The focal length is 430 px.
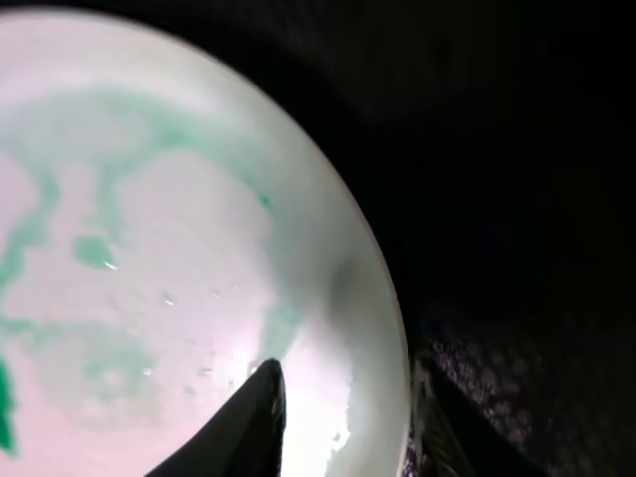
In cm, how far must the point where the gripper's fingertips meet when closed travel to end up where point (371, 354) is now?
2.3

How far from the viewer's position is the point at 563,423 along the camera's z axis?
11.7cm

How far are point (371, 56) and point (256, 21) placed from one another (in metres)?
0.033

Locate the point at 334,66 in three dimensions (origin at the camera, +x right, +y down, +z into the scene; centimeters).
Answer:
(0.5, -4.6, 11.6)

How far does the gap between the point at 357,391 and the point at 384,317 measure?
0.074 ft

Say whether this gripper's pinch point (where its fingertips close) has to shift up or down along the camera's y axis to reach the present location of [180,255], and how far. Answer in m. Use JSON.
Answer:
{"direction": "up", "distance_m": 0.030}

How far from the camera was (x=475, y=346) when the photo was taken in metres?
0.118

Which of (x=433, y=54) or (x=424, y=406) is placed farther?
(x=433, y=54)

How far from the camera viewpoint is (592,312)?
112 millimetres

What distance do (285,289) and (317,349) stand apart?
1.9 centimetres

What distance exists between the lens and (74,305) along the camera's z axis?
0.430 feet

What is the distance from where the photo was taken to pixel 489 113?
0.363 ft

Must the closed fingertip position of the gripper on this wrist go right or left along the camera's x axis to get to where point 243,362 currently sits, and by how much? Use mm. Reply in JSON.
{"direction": "left", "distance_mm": 26}

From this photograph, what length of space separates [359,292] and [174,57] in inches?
3.09

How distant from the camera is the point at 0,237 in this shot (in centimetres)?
13.2

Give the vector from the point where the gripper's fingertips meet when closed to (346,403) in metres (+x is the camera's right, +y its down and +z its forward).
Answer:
(0.003, 0.011, 0.024)

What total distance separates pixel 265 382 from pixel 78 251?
0.262ft

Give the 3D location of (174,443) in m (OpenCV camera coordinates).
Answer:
(-0.042, 0.061, 0.129)

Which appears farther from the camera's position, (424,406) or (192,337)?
(192,337)

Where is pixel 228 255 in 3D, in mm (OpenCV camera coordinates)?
(-24, 5, 119)

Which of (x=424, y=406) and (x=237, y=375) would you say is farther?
(x=237, y=375)

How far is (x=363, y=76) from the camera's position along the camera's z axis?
0.115m

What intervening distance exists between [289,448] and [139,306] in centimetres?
5.9

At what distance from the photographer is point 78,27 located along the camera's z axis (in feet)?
0.381

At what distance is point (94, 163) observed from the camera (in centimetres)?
12.4
